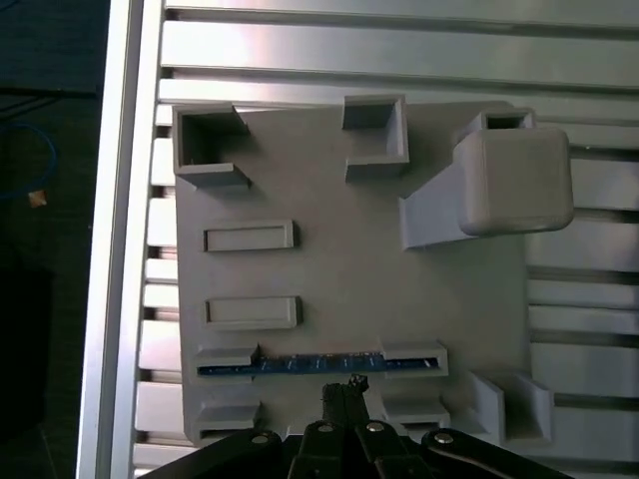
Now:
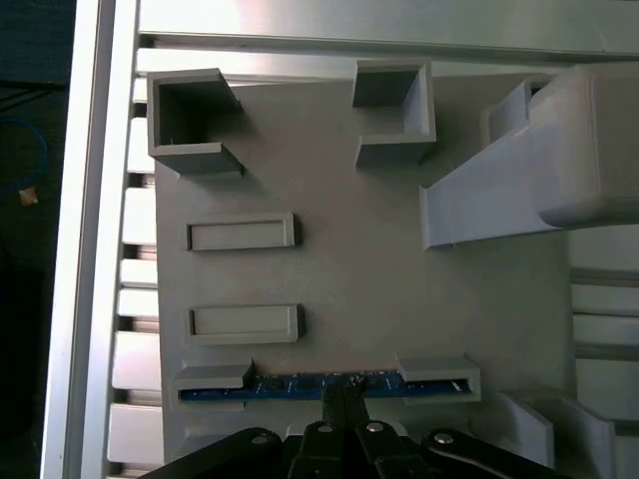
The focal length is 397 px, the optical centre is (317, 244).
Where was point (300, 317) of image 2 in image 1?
[298, 307]
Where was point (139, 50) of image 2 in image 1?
[161, 80]
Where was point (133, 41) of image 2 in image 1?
[156, 74]
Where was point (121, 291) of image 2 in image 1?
[146, 286]
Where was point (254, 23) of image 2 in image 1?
[260, 58]
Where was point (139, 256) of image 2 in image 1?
[160, 256]
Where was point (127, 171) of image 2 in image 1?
[151, 183]
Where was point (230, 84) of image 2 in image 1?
[239, 111]
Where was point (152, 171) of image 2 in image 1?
[172, 183]
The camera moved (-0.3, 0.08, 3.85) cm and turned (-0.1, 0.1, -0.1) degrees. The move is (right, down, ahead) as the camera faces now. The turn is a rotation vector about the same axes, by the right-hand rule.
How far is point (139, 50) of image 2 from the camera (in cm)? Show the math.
In image 1: (161, 80)
Lens distortion: small
Corrected for the turn = (161, 80) rotated by (0.1, -0.1, 0.1) degrees = (160, 79)
Disparity in y = 79 − 50 = 29 px
Pixels from centre = 79 − 244 = -165 px
Depth = (focal length × move down − pixels from centre × move ahead) / disparity = (397 × 0.08 − (-165) × 3.85) / 29 = (31.76 − (-635.25)) / 29 = 667.01 / 29 = 23.0 cm
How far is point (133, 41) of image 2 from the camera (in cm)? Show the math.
In image 1: (156, 74)
Lens distortion: small
Corrected for the turn = (156, 74) rotated by (0.1, -0.1, 0.1) degrees = (155, 73)
Disparity in y = 73 − 41 = 32 px
Pixels from centre = 73 − 244 = -171 px
Depth = (focal length × move down − pixels from centre × move ahead) / disparity = (397 × 0.08 − (-171) × 3.85) / 32 = (31.76 − (-658.35)) / 32 = 690.11 / 32 = 21.6 cm
